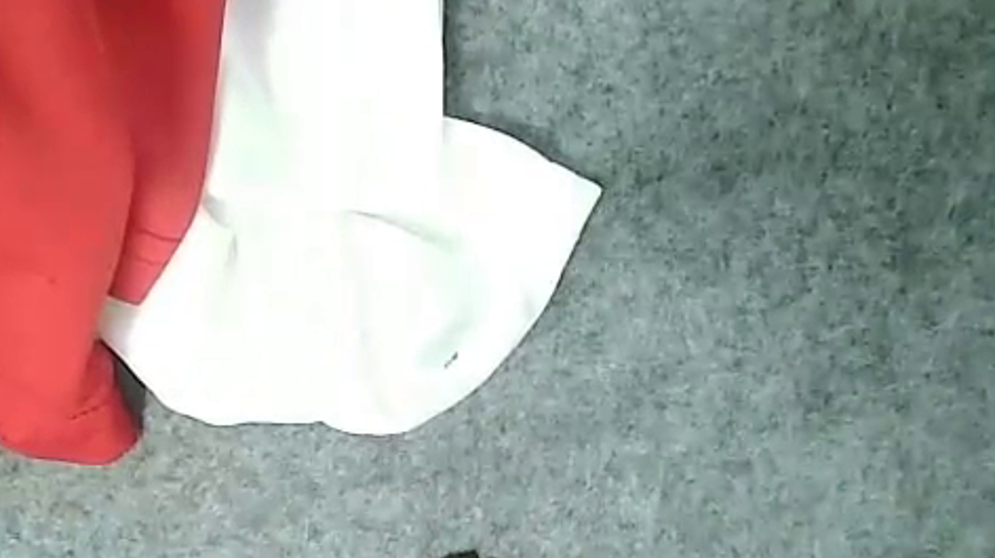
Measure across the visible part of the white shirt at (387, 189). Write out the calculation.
Physical size: about 7.8 cm
Edge pixels: (215, 129), (571, 254)
Size in the image = sqrt((571 - 215)^2 + (254 - 129)^2) = 377 px
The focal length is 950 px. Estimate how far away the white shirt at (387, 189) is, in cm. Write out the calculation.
Depth = focal length * physical size / size in the image = 950 * 7.8 / 377 = 19.7 cm
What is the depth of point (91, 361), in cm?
19.9
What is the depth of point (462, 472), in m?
0.230
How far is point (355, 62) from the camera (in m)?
0.198
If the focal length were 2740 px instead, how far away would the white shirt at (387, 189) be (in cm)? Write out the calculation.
Depth = focal length * physical size / size in the image = 2740 * 7.8 / 377 = 56.7 cm
